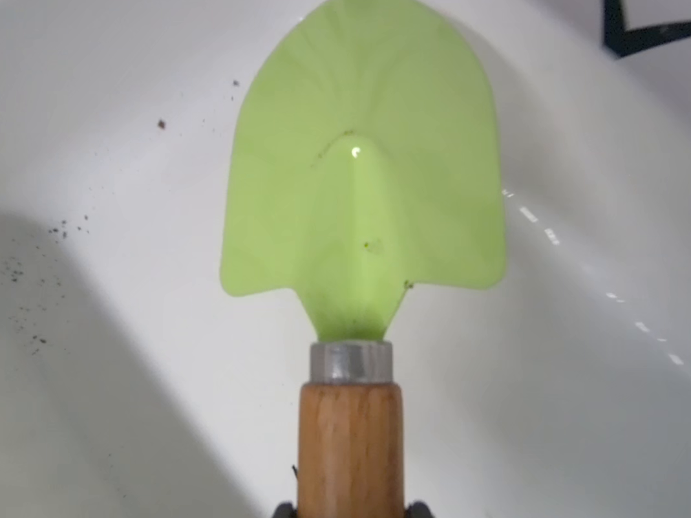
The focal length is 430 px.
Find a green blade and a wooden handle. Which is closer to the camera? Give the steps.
Green blade: at (362, 187), depth ≈ 10.0 cm
Wooden handle: at (350, 478), depth ≈ 7.0 cm
Comparison: 7.0 < 10.0
Closer to the camera: wooden handle
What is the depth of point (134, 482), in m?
0.16
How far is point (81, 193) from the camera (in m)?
0.18
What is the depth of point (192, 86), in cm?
18.8
